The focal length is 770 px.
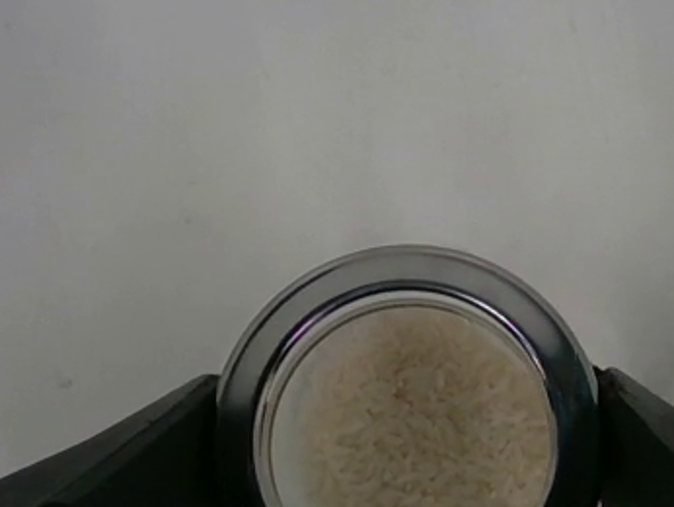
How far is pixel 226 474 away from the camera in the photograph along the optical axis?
0.128 m

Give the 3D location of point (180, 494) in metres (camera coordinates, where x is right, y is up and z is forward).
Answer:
(-0.025, -0.038, 0.125)

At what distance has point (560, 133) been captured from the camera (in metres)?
0.250

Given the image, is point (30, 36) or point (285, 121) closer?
point (285, 121)

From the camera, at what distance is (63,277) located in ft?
0.833

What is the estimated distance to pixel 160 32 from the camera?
0.921ft

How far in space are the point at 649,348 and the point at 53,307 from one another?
0.604 feet

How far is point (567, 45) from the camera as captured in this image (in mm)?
260

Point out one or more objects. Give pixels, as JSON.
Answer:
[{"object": "squat clear glass jar", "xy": [410, 441]}]

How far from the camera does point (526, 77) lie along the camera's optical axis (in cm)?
25.8

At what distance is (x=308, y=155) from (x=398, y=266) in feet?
0.431

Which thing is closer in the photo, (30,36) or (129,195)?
(129,195)

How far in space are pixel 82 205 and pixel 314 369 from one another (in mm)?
154

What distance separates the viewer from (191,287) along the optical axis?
0.247 metres

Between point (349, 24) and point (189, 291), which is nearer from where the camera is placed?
point (189, 291)

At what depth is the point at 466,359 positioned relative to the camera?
0.131 m

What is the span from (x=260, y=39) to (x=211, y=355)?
0.365 feet

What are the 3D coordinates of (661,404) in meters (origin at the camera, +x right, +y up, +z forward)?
(0.051, -0.024, 0.115)
